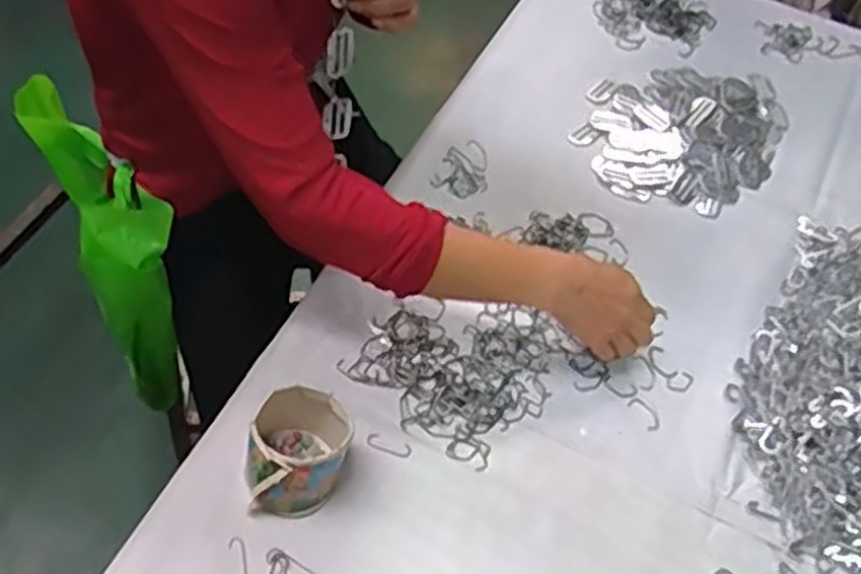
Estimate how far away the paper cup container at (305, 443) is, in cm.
66.3
